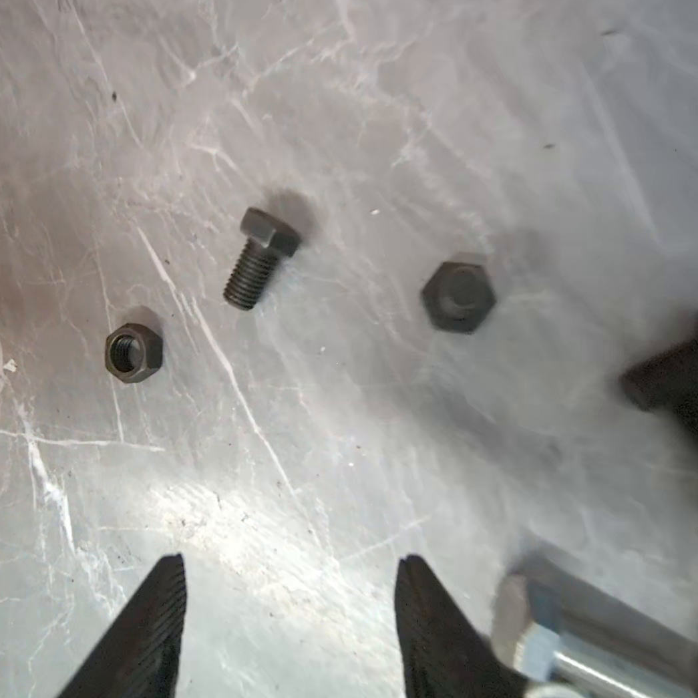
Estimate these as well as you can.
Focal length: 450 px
Which of the black nut at (132, 346) or the black screw at (270, 238) sits with a smaller gap to the image's upper border? -> The black screw
If the camera photo were rotated 180 degrees, which side of the black nut at (132, 346) would the black screw at (270, 238) appear on: left or right? -> Left
A graduated filter darkens the photo progressively toward its bottom edge. Which of the black nut at (132, 346) or the black screw at (270, 238) gets darkened more? -> The black nut
